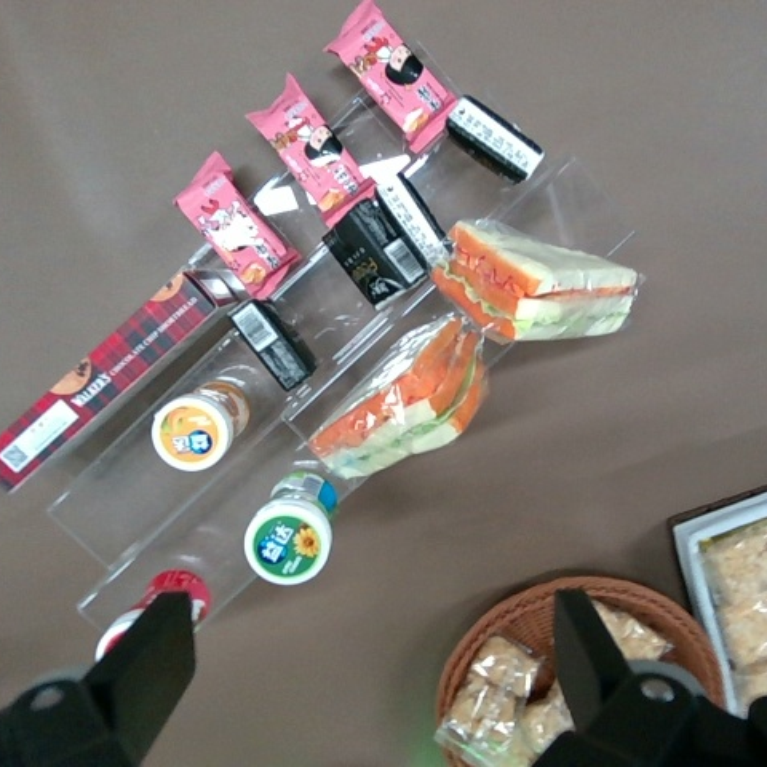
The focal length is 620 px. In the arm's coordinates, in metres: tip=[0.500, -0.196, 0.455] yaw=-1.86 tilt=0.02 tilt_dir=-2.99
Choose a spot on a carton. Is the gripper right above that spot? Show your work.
Carton: pixel (381, 258)
Going straight down, the gripper lands at: (400, 417)
Gap right in the picture ≈ -0.014 m
Gap up in the picture ≈ 0.102 m
Picture right, in the arm's axes = (cos(yaw), sin(yaw)) = (cos(-1.86), sin(-1.86)) = (-0.285, -0.958)
Picture up, in the arm's axes = (-sin(yaw), cos(yaw)) = (0.958, -0.285)
Move = gap right × picture right + gap up × picture up = -0.014 × (-0.285, -0.958) + 0.102 × (0.958, -0.285) = (0.102, -0.016) m
New position = tip + move = (0.500, -0.196) + (0.102, -0.016) = (0.602, -0.212) m
Distance to move = √(0.102² + (-0.016)²) = 0.103 m
Lined up (within 0.02 m)? 0.103 ≥ 0.02, so no
